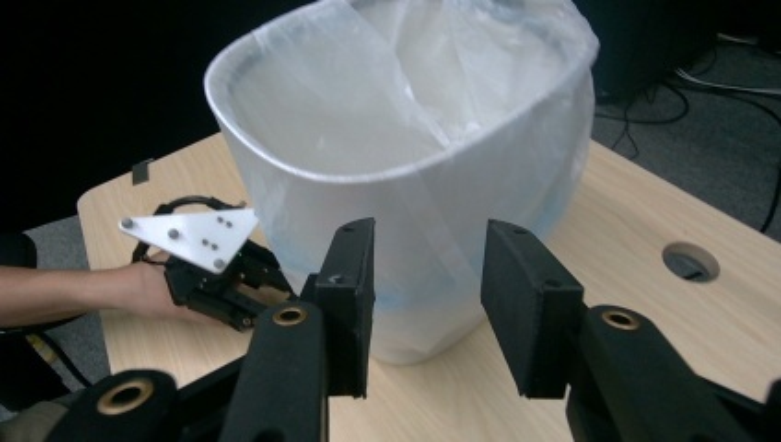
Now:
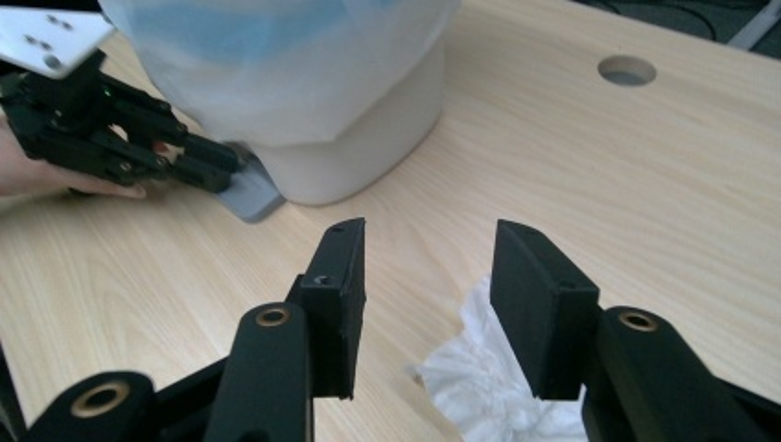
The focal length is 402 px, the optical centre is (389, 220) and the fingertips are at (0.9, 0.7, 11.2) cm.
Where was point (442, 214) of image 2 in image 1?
[504, 396]
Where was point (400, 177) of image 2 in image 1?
[470, 348]
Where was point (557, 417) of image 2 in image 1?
out of view
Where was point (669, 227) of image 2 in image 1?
out of view
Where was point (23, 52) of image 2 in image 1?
[199, 254]
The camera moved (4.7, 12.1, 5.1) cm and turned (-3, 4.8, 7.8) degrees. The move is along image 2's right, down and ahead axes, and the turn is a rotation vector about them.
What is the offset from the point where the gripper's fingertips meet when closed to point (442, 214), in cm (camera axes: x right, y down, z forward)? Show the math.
Same point in image 1: (504, 396)
Lens distortion: small
Without the rotation = (504, 396) rotated by (3, -4.8, -7.8) degrees = (487, 354)
Disparity in y = 354 - 214 = 140 px
Pixels from centre = 354 - 220 = 134 px
Depth = (focal length * move down - pixels from centre * move ahead) / disparity = (402 * 12.1 - 134 * 5.1) / 140 = (4864.2 - 683.4) / 140 = 4180.8 / 140 = 29.9 cm
Right of the camera = (x - centre x) * depth / focal length = (442 - 389) * 29.9 / 402 = 3.9 cm
Down from the camera = (y - centre y) * depth / focal length = (214 - 220) * 29.9 / 402 = -0.4 cm
From the fingertips = (right, down, depth) - fingertips = (3.9, -0.4, 29.9) - (0.9, 0.7, 11.2) = (3.0, -1.1, 18.7) cm
Between the fingers? no
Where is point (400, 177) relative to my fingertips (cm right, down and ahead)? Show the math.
Same point in image 1: (470, 348)
Lens distortion: small
Without the rotation = (470, 348) rotated by (3, -4.8, -7.8) degrees = (449, 314)
Disparity in y = 314 - 177 = 137 px
Pixels from centre = 314 - 220 = 94 px
Depth = (focal length * move down - pixels from centre * move ahead) / disparity = (402 * 12.1 - 94 * 5.1) / 137 = (4864.2 - 479.4) / 137 = 4384.8 / 137 = 32.0 cm
Right of the camera = (x - centre x) * depth / focal length = (400 - 389) * 32.0 / 402 = 0.9 cm
Down from the camera = (y - centre y) * depth / focal length = (177 - 220) * 32.0 / 402 = -3.4 cm
From the fingertips = (right, down, depth) - fingertips = (0.9, -3.4, 32.0) - (0.9, 0.7, 11.2) = (0.0, -4.1, 20.8) cm
Between the fingers? no
